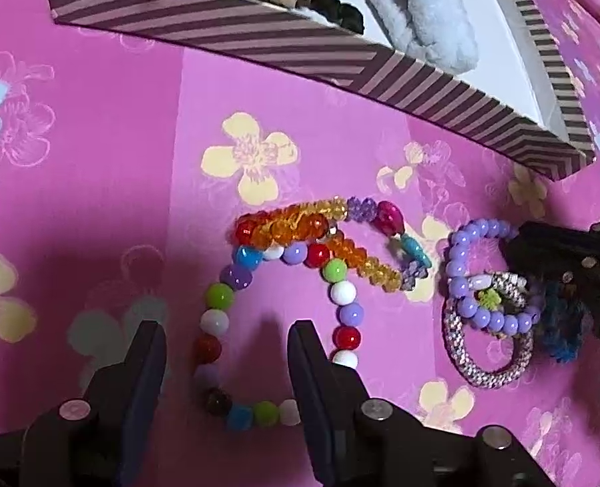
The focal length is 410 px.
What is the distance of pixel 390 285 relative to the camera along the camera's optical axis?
0.555 feet

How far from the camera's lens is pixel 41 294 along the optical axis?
118 millimetres

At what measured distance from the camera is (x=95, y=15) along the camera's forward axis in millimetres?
143

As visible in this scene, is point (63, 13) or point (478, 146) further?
point (478, 146)

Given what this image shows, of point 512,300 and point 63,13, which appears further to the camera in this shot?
point 512,300

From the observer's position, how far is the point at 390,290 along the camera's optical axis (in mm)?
170

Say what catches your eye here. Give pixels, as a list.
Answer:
- multicolor bead bracelet (336,273)

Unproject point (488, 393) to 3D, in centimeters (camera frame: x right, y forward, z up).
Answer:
(9.7, 18.1, -7.4)

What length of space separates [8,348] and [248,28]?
15.6cm

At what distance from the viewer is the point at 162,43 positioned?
16.4 centimetres

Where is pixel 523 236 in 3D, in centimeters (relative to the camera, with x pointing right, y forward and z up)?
(12.1, 19.6, 0.3)

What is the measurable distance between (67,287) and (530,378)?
23.1 cm

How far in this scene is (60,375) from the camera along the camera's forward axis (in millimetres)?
114

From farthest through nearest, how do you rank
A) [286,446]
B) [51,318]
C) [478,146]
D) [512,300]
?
[478,146] > [512,300] > [286,446] > [51,318]

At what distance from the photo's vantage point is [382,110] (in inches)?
7.92

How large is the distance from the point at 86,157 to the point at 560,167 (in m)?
0.278

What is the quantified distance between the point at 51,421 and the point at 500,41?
0.374 meters

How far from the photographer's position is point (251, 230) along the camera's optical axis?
0.145m
